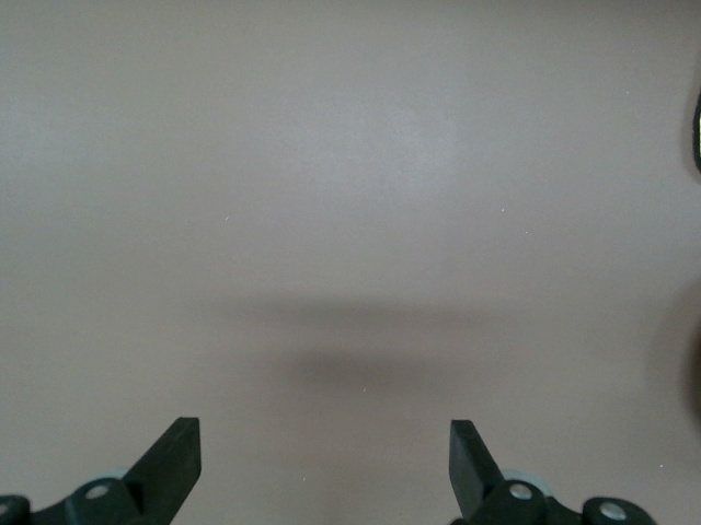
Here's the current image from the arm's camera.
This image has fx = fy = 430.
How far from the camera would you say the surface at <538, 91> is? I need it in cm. Approximately 49.0 cm.
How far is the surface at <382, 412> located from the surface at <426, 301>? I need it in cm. About 15.6 cm apart.
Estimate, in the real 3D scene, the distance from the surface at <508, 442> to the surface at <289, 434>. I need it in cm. About 28.3 cm, straight-line.
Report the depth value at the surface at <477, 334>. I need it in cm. Approximately 52.5 cm.
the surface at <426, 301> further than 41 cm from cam yes
